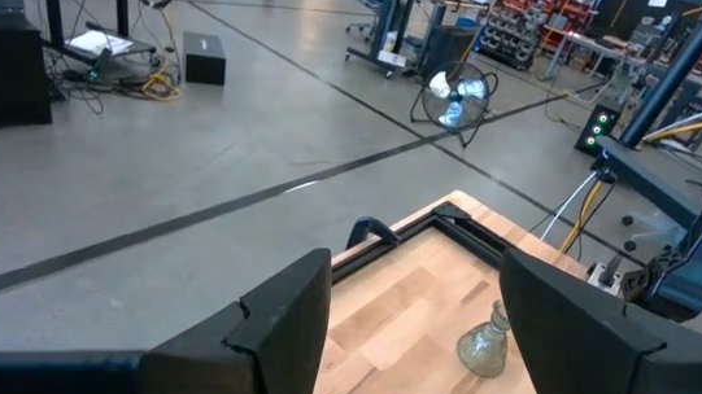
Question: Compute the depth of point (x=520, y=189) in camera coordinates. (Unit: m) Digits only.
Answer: 2.96

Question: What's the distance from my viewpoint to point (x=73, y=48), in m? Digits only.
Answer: 2.75

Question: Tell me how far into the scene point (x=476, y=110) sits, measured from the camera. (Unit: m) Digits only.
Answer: 3.45

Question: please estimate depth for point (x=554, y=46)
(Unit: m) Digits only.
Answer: 5.46

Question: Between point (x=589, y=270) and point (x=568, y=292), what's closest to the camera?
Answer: point (x=568, y=292)

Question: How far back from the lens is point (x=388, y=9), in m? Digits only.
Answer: 3.88

